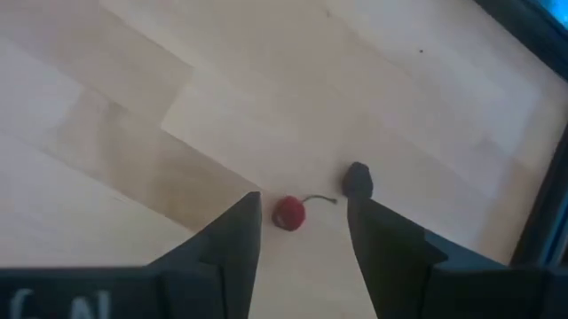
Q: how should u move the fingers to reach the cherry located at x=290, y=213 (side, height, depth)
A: 0.6 centimeters left, then 4.9 centimeters down, then 7.7 centimeters forward
